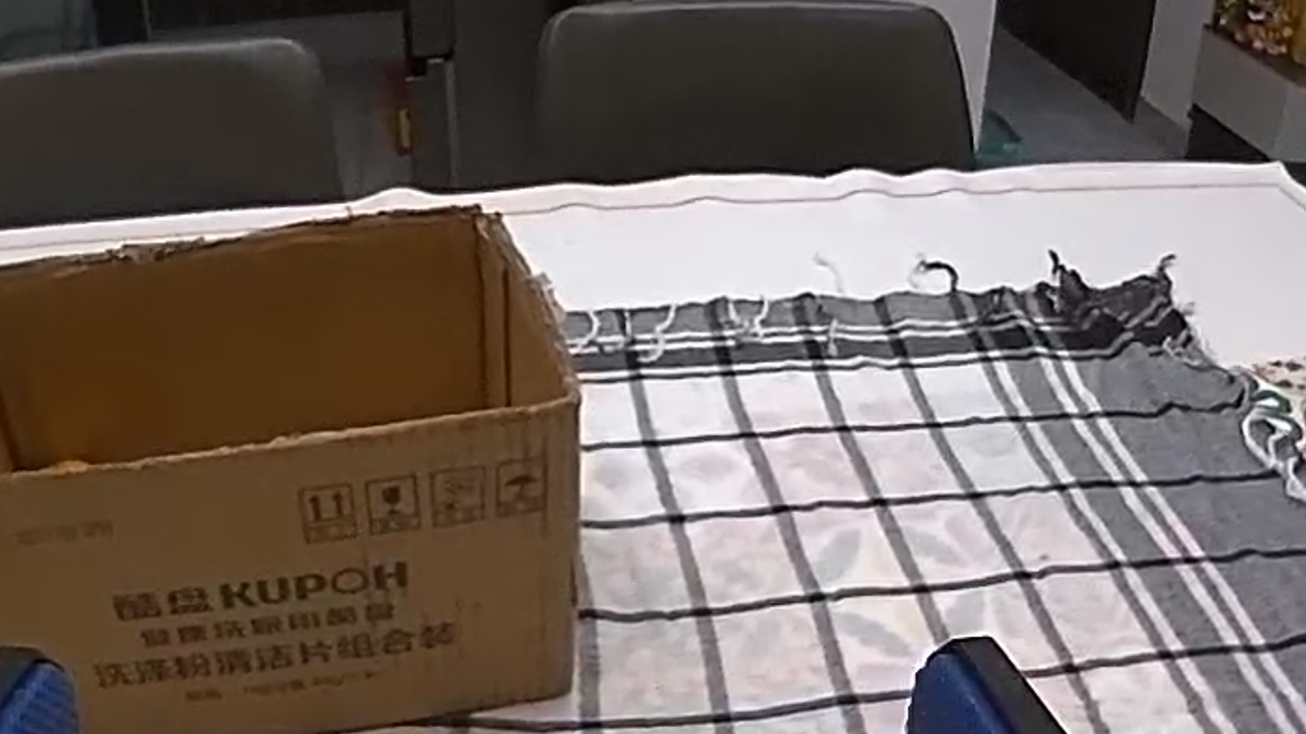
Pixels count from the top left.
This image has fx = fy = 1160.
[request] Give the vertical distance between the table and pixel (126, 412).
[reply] ~7 centimetres
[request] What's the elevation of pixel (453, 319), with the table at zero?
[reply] ~10 centimetres
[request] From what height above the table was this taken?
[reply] ~36 centimetres
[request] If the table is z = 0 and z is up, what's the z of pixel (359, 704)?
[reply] ~2 centimetres
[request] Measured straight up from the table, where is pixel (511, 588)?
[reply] ~7 centimetres
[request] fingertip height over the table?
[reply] ~26 centimetres
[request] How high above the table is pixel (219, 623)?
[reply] ~7 centimetres
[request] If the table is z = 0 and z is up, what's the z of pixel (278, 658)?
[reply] ~5 centimetres
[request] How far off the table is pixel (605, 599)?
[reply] ~0 centimetres
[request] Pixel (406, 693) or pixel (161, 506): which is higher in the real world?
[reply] Pixel (161, 506)
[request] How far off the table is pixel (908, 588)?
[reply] ~0 centimetres
